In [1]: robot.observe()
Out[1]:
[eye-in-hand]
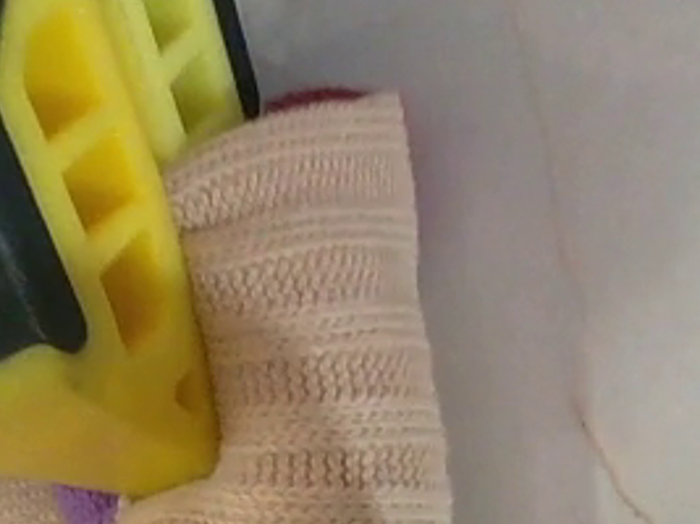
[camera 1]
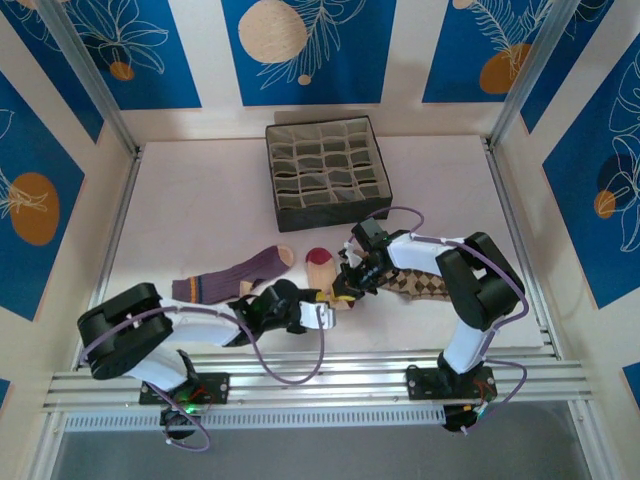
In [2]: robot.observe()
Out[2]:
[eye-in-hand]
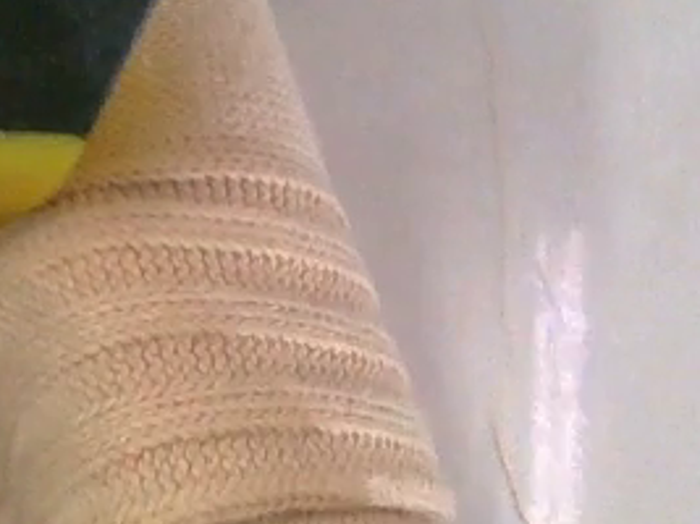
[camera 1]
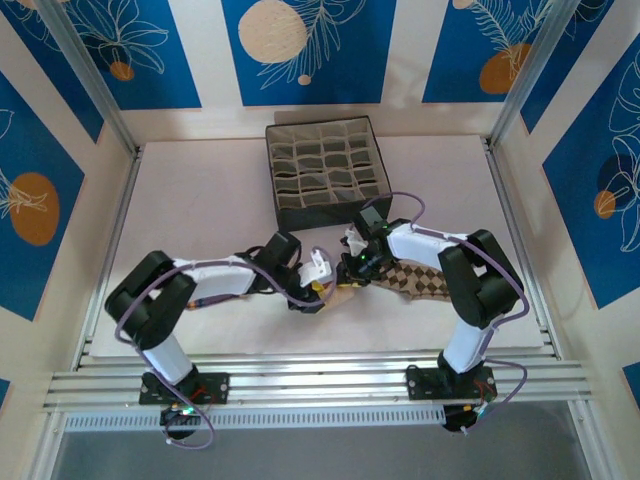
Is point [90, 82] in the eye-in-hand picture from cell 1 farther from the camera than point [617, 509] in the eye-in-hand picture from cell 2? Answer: No.
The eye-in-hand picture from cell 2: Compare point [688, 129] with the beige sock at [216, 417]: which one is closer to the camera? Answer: The beige sock at [216, 417].
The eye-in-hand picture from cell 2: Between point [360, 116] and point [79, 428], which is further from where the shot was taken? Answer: Point [360, 116].
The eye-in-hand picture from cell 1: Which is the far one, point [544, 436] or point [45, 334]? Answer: Point [544, 436].
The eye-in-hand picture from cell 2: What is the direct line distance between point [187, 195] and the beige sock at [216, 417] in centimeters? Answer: 2.2 centimeters.
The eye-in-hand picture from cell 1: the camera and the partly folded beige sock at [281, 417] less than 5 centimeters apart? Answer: No.
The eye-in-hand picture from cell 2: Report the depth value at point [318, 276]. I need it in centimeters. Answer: 10.2 centimeters.
